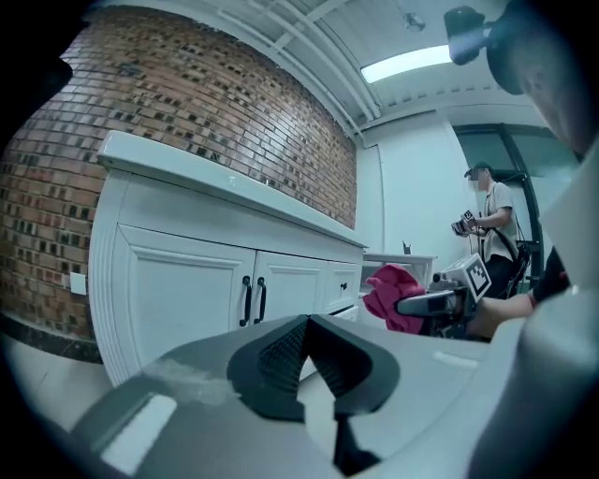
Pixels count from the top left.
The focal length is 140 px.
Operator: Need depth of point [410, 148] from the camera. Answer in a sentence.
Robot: Point [410, 148] appears at a camera distance of 1.436 metres.
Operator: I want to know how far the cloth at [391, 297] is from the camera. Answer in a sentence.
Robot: From where the picture was taken, the cloth at [391, 297] is about 0.186 metres away.
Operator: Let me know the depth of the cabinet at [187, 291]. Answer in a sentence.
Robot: From the lens, the cabinet at [187, 291] is about 0.220 metres away.
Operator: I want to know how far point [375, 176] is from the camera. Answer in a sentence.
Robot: In camera coordinates, point [375, 176] has a depth of 1.718 metres.
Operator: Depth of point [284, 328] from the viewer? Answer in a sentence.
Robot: The camera sees point [284, 328] at a depth of 0.083 metres.
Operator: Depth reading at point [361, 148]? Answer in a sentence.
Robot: The distance from the camera to point [361, 148] comes out to 1.905 metres.
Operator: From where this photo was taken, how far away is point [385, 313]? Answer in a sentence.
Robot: Point [385, 313] lies at roughly 0.192 metres from the camera.
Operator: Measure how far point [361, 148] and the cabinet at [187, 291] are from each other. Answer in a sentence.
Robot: The cabinet at [187, 291] lies at a distance from point [361, 148] of about 2.573 metres.
